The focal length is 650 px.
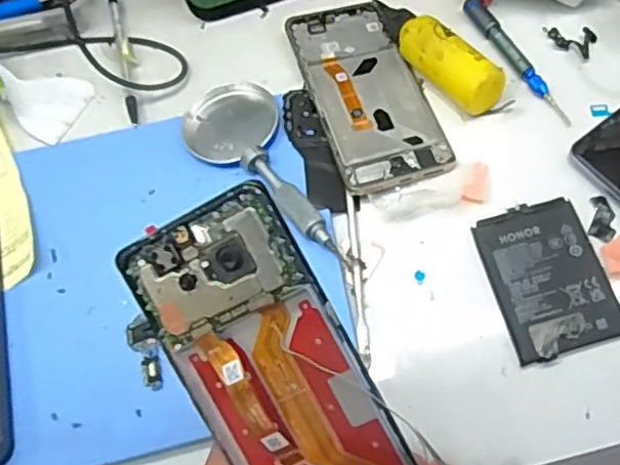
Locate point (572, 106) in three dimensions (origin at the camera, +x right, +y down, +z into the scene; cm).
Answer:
(18.2, -8.8, 42.0)

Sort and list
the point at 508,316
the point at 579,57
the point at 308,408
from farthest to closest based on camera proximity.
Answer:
the point at 579,57 > the point at 508,316 > the point at 308,408

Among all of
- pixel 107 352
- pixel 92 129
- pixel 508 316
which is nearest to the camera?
pixel 508 316

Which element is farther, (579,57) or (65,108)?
(65,108)

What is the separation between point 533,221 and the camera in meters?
0.38

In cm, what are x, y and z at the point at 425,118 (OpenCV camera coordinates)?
(8.1, -7.9, 43.5)

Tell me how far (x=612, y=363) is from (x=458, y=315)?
89 millimetres

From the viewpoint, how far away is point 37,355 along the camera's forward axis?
1.317 ft

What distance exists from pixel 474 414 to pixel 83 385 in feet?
0.71

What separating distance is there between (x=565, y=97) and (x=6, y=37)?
1.363ft

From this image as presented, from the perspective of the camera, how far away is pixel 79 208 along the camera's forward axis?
1.464 feet

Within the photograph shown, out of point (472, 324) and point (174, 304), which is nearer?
point (174, 304)

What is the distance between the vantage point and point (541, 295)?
1.181ft

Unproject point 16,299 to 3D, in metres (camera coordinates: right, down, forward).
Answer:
(-0.169, 0.038, 0.420)

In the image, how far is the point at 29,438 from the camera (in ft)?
1.25

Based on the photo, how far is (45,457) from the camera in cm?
37.5

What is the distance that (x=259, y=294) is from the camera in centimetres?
26.7

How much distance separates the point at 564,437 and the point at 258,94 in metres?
0.29

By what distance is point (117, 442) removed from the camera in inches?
14.58

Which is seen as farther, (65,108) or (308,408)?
(65,108)

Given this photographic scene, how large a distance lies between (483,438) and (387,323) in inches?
3.27

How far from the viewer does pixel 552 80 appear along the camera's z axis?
43.2 cm

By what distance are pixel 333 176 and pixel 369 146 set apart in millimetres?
32
